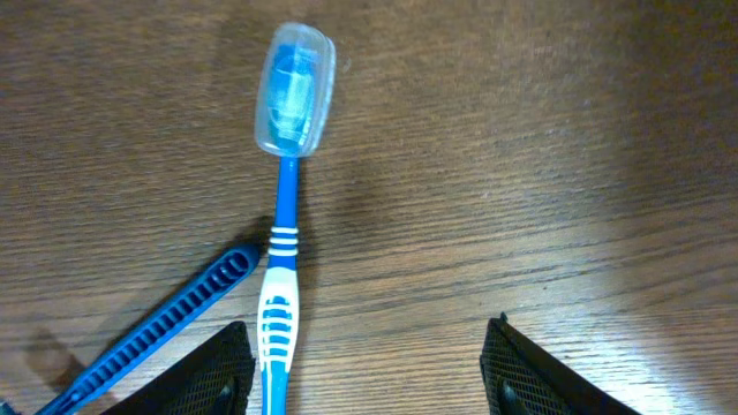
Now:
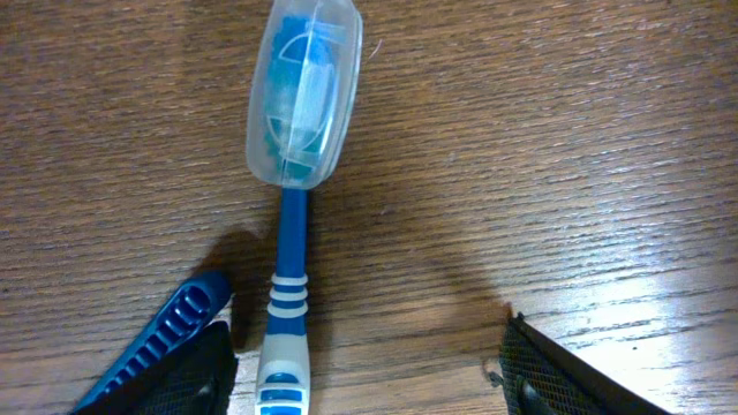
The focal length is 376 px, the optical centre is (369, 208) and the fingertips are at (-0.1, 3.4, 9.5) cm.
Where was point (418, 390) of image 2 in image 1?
[382, 321]
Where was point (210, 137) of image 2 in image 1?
[230, 128]
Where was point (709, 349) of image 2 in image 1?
[600, 289]
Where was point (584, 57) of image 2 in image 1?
[493, 72]
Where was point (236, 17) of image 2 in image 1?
[250, 45]
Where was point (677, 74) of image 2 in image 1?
[560, 82]
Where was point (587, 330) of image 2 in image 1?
[509, 273]
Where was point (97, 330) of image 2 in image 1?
[144, 272]
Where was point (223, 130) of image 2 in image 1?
[239, 123]
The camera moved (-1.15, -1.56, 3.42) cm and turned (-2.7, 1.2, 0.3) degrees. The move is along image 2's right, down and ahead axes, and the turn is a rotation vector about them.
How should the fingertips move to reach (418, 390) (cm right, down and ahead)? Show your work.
Match in image 1: (382, 321)
Lens distortion: small
Without the rotation = (382, 321) rotated by (2.7, -1.2, -0.3) degrees = (375, 302)
Disparity in y = 302 − 390 = -88 px
Pixels from centre = 302 − 208 = 94 px
Depth = (focal length × move down − pixels from centre × move ahead) ÷ disparity = (376 × (-1.56) − 94 × 3.42) ÷ (-88) = (-586.56 − 321.48) ÷ (-88) = -908.04 ÷ (-88) = 10.3 cm
Right of the camera = (x − centre x) × depth ÷ focal length = (418 − 369) × 10.3 ÷ 376 = 1.3 cm
Down from the camera = (y − centre y) × depth ÷ focal length = (390 − 208) × 10.3 ÷ 376 = 5.0 cm
From the fingertips = (right, down, depth) − fingertips = (1.3, 5.0, 10.3) − (-0.1, 3.4, 9.5) = (1.4, 1.6, 0.8) cm
Between the fingers? no
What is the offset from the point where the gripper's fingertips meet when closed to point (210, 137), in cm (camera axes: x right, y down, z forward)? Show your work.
Match in image 1: (230, 128)
Lens distortion: small
Without the rotation = (230, 128) rotated by (2.7, -1.2, -0.3) degrees = (219, 109)
Disparity in y = 109 − 137 = -28 px
Pixels from centre = 109 − 208 = -99 px
Depth = (focal length × move down − pixels from centre × move ahead) ÷ disparity = (376 × (-1.56) − (-99) × 3.42) ÷ (-28) = (-586.56 − (-338.58)) ÷ (-28) = -247.98 ÷ (-28) = 8.9 cm
Right of the camera = (x − centre x) × depth ÷ focal length = (210 − 369) × 8.9 ÷ 376 = -3.8 cm
Down from the camera = (y − centre y) × depth ÷ focal length = (137 − 208) × 8.9 ÷ 376 = -1.7 cm
From the fingertips = (right, down, depth) − fingertips = (-3.8, -1.7, 8.9) − (-0.1, 3.4, 9.5) = (-3.7, -5.1, -0.6) cm
Between the fingers? no
